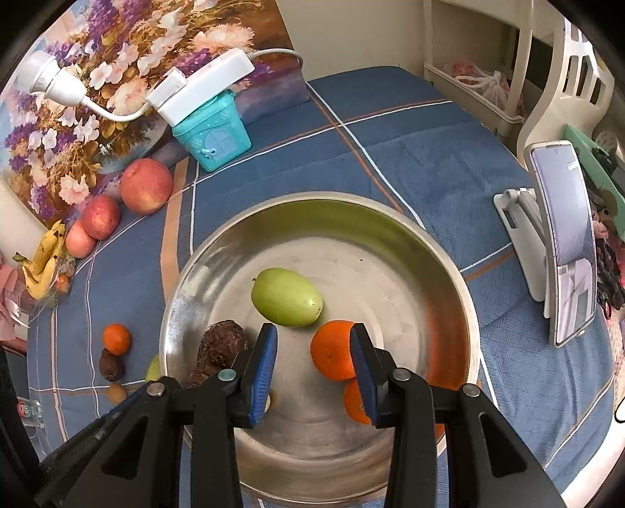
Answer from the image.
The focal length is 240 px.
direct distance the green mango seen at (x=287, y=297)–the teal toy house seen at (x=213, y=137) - 21.4 centimeters
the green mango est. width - 5.0 centimeters
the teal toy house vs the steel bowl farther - the teal toy house
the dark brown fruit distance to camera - 15.5 centimeters
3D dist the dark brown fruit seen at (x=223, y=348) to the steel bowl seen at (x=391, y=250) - 14.1 centimeters
